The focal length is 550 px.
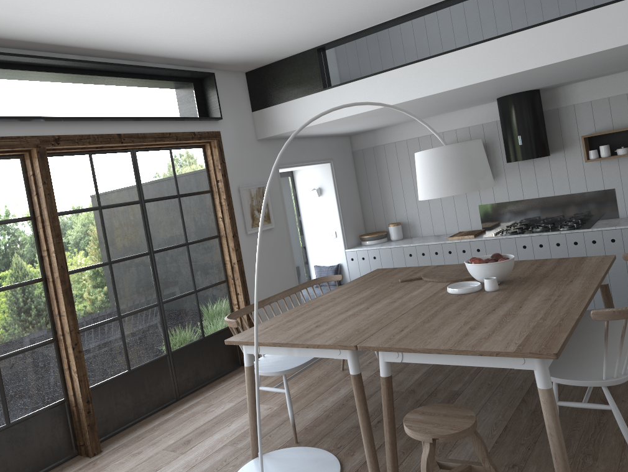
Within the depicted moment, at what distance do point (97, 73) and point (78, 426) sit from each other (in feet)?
8.67

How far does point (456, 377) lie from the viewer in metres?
4.22

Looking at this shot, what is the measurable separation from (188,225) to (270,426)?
1.94 meters

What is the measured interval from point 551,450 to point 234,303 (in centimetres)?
333

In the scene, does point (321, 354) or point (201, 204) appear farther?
point (201, 204)

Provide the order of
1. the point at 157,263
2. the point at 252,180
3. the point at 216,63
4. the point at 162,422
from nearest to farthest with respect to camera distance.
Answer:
the point at 162,422 < the point at 157,263 < the point at 216,63 < the point at 252,180

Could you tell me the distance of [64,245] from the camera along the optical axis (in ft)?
12.8

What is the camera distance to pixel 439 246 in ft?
20.0

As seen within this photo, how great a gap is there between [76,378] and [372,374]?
2265mm

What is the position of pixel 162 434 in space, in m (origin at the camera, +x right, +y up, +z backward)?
(-1.09, -1.44, -4.00)

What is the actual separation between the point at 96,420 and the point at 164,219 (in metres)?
1.66

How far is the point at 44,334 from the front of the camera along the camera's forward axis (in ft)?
12.2

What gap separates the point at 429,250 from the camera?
6.17 m

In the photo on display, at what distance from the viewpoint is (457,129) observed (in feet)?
20.8

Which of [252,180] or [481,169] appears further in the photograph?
[252,180]

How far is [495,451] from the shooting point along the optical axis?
3.10 metres

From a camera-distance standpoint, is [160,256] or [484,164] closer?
[484,164]

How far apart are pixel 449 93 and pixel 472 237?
1.88 m

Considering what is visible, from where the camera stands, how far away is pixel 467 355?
8.27 ft

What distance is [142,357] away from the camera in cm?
438

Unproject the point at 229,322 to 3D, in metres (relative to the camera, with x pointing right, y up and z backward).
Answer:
(-0.56, -0.57, -3.64)

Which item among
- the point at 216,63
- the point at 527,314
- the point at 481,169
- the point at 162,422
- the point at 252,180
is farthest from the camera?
the point at 252,180

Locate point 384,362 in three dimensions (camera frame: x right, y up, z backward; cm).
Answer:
(36, -64, -285)
